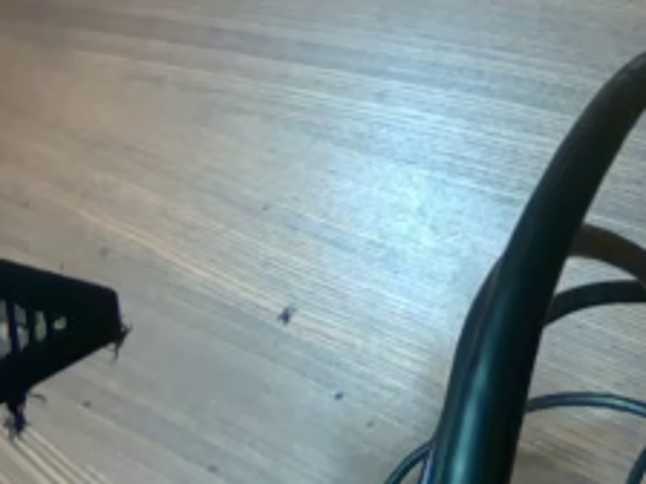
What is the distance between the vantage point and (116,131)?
0.607 m

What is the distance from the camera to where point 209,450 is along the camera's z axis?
0.496 metres

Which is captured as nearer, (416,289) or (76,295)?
(76,295)

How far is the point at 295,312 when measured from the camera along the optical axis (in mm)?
491

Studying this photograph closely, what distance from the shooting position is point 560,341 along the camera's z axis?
0.405m

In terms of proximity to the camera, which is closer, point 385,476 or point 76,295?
point 76,295

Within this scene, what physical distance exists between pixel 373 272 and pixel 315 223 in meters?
0.048

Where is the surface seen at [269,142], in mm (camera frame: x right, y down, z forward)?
(-28, -55, 535)

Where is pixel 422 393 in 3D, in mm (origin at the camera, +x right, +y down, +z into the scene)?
(48, 71, 436)

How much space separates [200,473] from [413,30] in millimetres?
260

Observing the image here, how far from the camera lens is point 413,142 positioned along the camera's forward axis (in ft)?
1.576

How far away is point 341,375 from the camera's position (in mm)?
464

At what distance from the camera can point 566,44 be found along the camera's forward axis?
1.465 ft

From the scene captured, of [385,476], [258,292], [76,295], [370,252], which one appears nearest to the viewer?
[76,295]

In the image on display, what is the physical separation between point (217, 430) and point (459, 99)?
0.698 ft

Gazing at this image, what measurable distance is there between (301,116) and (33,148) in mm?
217

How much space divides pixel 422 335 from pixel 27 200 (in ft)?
1.028

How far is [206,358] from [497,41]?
22.8cm

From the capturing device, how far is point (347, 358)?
18.30 inches

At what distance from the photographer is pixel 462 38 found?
1.580 ft

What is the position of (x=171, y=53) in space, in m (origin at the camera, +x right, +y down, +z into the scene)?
(-0.092, -0.117, 0.601)

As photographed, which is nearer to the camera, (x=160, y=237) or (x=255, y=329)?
(x=255, y=329)

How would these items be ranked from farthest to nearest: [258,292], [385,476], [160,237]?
[160,237] > [258,292] > [385,476]
